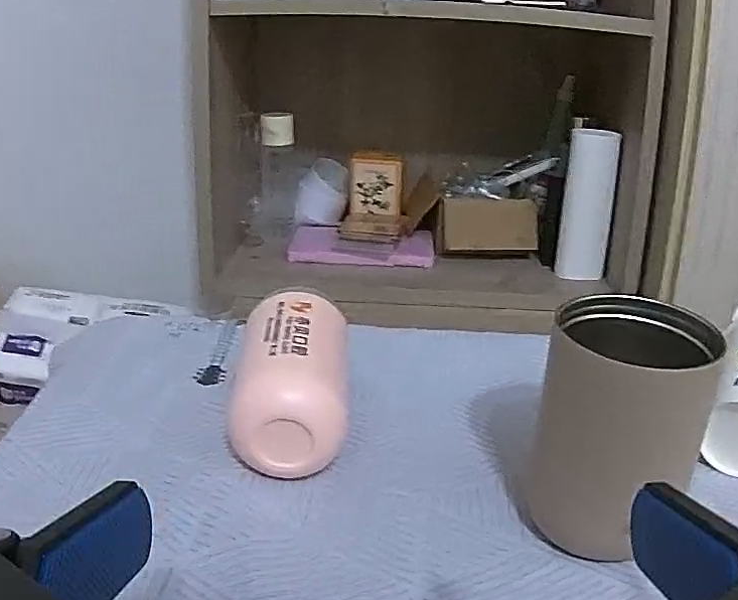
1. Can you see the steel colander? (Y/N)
N
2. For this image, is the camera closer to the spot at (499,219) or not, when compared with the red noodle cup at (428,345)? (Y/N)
I can't answer that: there isn't a red noodle cup in the photo.
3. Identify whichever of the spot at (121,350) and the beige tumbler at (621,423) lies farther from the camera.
the spot at (121,350)
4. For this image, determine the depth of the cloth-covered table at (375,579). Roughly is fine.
30 centimetres
